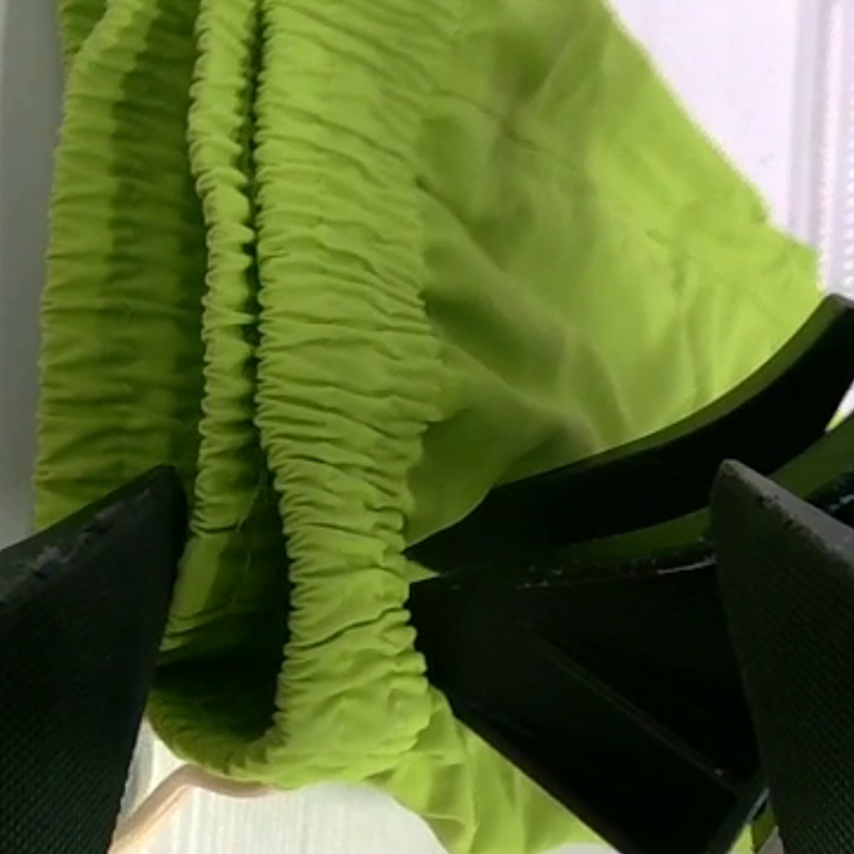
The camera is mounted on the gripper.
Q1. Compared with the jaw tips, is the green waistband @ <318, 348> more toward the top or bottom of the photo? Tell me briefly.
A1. The green waistband @ <318, 348> is closer to the top edge than the jaw tips.

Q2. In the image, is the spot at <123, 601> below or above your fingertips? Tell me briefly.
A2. In the image, the spot at <123, 601> is below the fingertips.

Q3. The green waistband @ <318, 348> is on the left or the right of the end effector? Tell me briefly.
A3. With respect to the fingers, the green waistband @ <318, 348> is located on the left.

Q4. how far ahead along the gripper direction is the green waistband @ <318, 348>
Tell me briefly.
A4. The gripper's remaining advance to be level with the green waistband @ <318, 348> is 0.015 meters.

